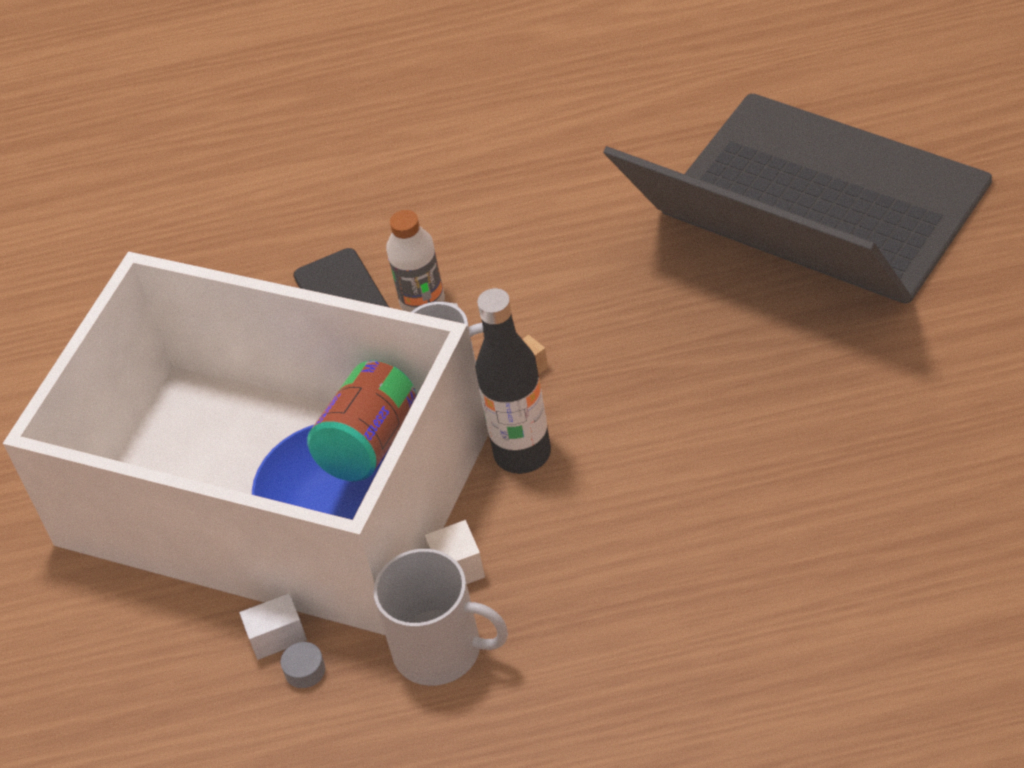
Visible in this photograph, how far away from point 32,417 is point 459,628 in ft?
1.538

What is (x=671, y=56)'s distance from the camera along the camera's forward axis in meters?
2.492

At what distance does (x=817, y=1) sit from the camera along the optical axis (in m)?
2.524

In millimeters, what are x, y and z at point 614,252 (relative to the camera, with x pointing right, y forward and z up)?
(113, 2299, 145)

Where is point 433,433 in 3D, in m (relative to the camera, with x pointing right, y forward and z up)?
(-0.075, 2.005, -0.048)

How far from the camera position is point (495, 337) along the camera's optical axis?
77.93 inches

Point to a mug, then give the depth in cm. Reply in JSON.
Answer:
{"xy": [426, 598], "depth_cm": 200.3}

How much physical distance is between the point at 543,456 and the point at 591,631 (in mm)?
211

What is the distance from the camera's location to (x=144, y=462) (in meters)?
2.184

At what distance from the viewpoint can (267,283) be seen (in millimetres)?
2096

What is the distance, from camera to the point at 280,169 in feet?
8.036

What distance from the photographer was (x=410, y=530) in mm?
2001

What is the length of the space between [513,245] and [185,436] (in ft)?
1.389

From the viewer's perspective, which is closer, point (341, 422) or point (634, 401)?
point (341, 422)

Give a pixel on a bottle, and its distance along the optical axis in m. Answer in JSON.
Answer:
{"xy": [413, 262], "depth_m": 2.208}

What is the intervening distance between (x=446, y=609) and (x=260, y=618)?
0.179 meters

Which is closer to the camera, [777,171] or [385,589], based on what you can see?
[385,589]

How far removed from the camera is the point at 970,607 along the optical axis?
1953 mm

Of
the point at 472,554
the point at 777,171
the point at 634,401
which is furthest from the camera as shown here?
the point at 777,171
